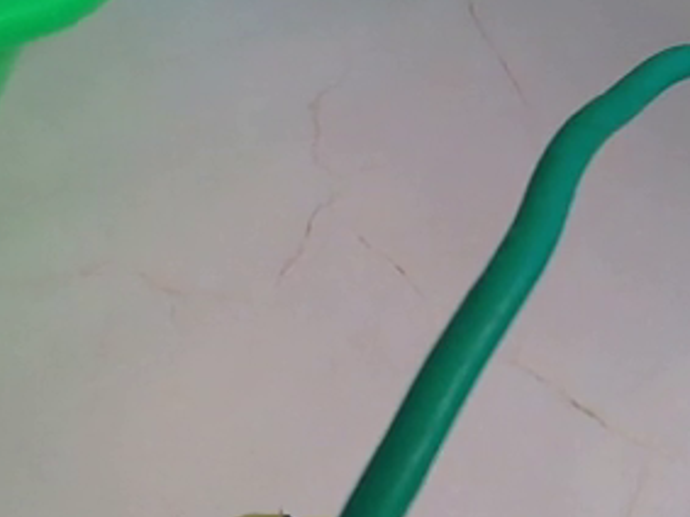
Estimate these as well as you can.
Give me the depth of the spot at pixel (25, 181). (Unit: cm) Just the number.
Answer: 29.2
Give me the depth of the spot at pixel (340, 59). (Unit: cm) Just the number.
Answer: 38.3
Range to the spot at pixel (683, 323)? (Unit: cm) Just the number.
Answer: 36.4
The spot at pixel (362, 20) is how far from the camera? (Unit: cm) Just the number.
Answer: 40.4
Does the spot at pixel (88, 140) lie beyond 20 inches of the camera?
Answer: No.
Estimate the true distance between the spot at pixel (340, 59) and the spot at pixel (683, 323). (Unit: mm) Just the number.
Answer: 164
